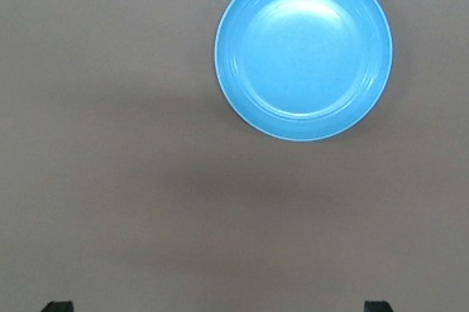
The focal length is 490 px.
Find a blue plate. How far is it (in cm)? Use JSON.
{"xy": [302, 46], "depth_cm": 56.1}
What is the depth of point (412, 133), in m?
0.59
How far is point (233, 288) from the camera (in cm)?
64.7
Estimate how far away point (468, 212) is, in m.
0.61
